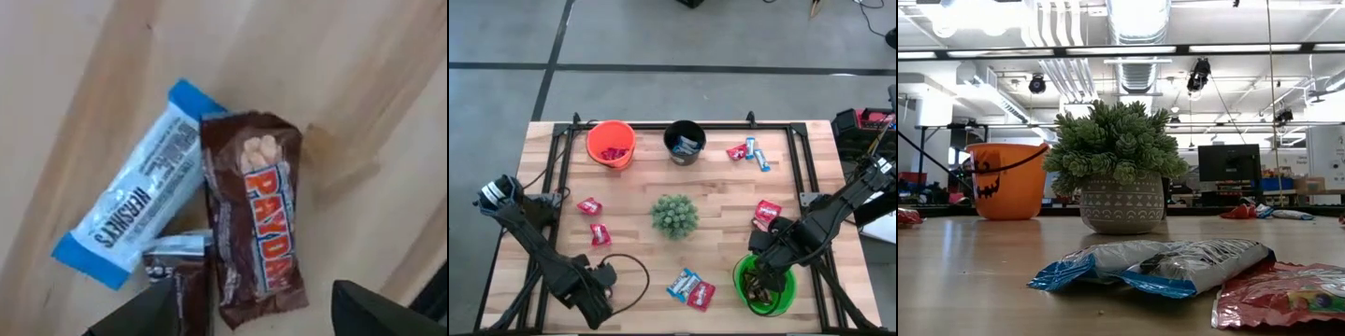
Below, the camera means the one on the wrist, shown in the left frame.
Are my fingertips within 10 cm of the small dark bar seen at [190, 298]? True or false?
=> True.
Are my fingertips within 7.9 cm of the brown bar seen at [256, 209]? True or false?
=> True.
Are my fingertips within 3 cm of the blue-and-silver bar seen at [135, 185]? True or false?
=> False.
